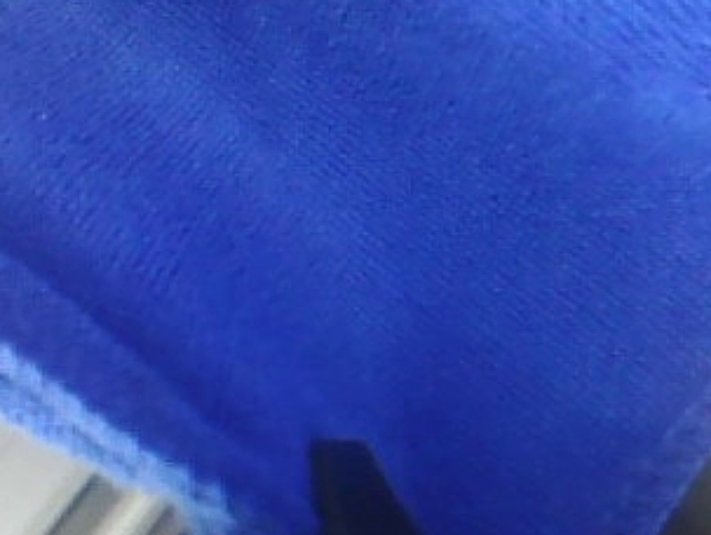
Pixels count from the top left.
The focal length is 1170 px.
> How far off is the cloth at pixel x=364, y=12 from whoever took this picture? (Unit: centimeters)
12.8 centimeters
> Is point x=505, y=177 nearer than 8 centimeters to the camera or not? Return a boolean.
false
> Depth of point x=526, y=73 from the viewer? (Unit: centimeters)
12.8 centimeters
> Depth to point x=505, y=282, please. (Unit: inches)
5.2 inches
